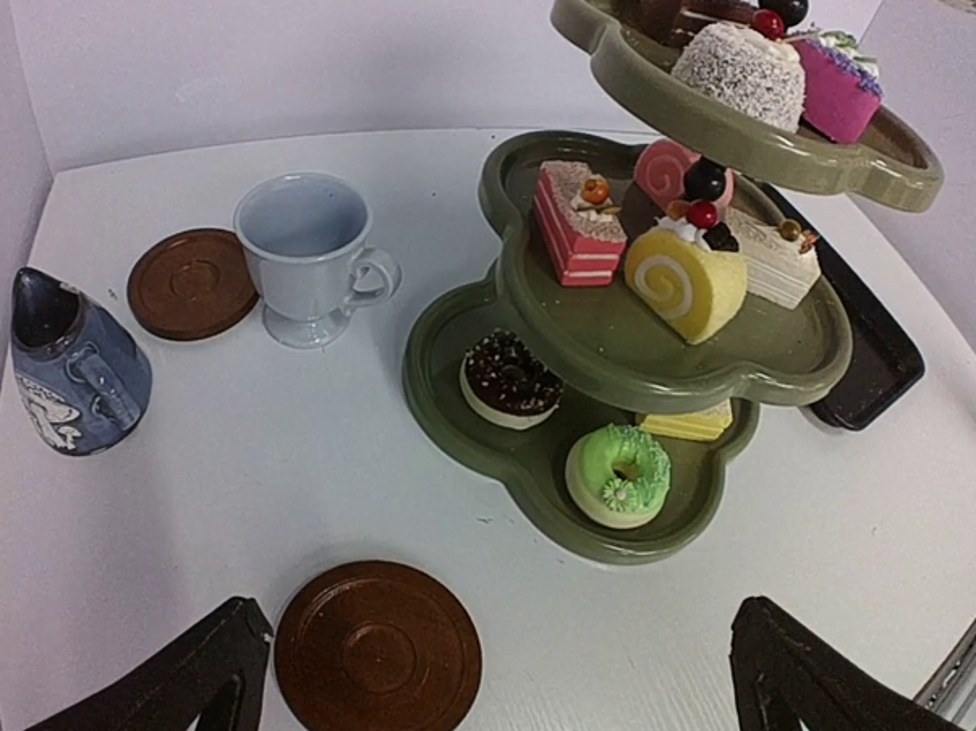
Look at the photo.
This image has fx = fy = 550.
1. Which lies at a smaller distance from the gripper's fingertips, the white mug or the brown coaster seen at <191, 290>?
The white mug.
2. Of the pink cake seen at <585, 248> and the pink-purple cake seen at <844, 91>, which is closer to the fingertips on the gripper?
The pink cake.
